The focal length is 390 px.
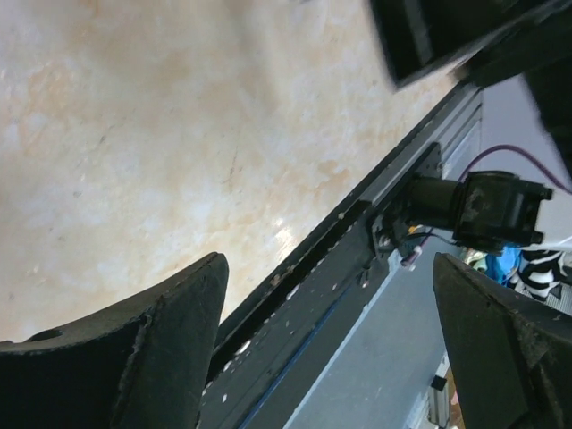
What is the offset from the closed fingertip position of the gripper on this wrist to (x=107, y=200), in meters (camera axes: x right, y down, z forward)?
(-0.107, -0.026, 0.059)

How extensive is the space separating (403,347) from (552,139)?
46.5 centimetres

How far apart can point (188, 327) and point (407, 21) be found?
0.148m

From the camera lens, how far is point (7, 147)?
0.172 metres

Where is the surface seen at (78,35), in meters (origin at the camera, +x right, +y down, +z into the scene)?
(-0.092, -0.080, 0.182)

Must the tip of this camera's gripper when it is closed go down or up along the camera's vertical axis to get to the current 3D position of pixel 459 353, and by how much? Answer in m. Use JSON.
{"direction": "down", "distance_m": 0.024}

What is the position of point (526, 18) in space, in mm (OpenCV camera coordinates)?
(84, -68, 125)

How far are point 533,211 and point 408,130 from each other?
0.558 ft

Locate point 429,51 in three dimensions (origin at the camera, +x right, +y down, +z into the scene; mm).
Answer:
(61, -70, 158)

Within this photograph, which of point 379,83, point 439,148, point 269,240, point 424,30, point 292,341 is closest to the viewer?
point 424,30

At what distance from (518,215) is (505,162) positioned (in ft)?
1.244

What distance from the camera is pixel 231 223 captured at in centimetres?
27.4

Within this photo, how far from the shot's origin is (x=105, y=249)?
8.32 inches

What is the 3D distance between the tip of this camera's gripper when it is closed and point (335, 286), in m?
0.253

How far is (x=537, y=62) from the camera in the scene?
6.12 inches

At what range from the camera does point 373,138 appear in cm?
39.8

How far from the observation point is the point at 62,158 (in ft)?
0.616

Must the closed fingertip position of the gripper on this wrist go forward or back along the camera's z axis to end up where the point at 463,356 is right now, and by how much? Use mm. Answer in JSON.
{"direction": "back", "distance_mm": 38}

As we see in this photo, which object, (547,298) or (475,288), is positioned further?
(547,298)

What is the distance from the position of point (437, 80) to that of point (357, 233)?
25.4cm

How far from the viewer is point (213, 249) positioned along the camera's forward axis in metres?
0.266

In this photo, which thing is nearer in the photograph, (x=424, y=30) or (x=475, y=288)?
(x=475, y=288)

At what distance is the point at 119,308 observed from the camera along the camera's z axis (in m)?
0.098

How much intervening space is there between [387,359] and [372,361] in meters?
0.054

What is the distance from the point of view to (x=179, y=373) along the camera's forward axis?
107 millimetres

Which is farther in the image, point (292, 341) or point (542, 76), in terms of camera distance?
point (292, 341)

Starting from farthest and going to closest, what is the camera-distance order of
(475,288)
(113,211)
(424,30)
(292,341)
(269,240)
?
(292,341), (269,240), (113,211), (424,30), (475,288)
